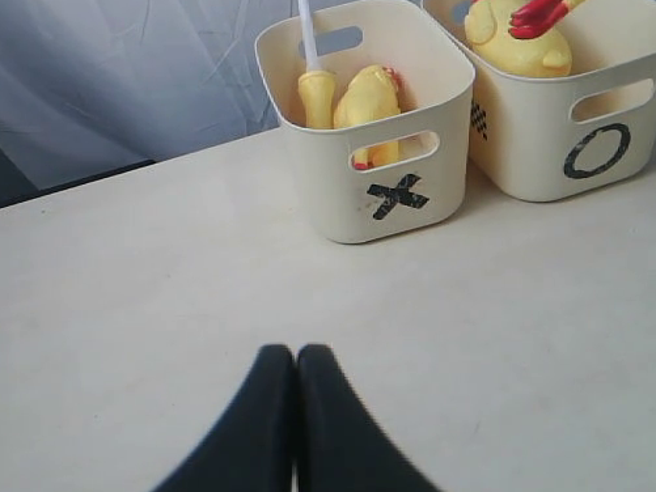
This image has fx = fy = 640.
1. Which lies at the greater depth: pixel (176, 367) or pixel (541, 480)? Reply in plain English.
I'd go with pixel (176, 367).
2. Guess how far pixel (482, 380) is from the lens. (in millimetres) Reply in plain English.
That's 510 millimetres.
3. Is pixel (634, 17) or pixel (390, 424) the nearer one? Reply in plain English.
Pixel (390, 424) sits closer.
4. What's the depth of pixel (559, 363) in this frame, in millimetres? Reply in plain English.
It's 514 millimetres away.
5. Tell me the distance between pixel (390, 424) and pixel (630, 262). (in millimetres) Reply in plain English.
Roughly 260 millimetres in a straight line.
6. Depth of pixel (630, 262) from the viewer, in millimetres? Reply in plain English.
Approximately 579 millimetres.
